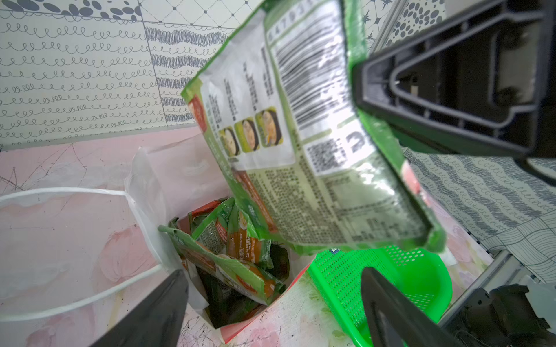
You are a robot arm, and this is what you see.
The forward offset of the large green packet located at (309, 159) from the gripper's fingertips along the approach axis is 0.015 m.
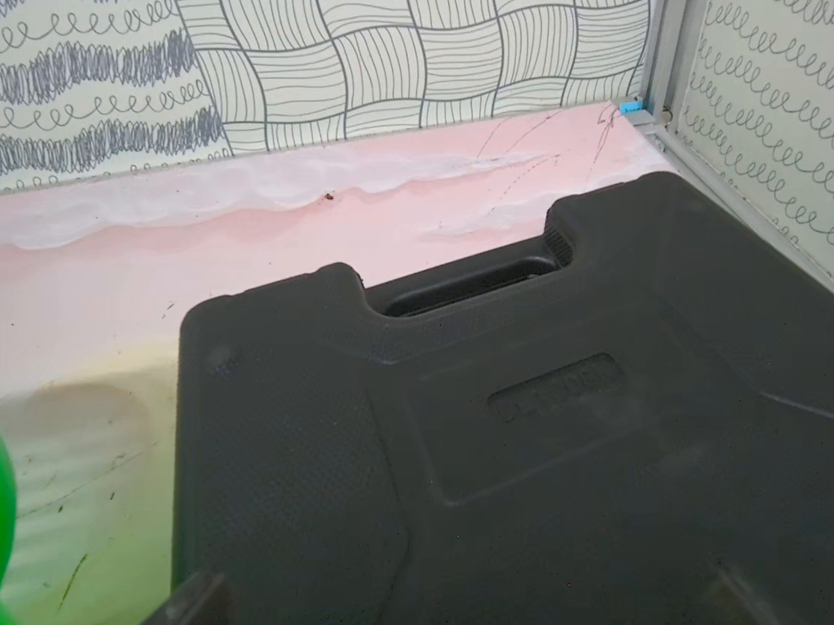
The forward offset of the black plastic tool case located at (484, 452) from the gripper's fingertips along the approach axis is 0.047 m.
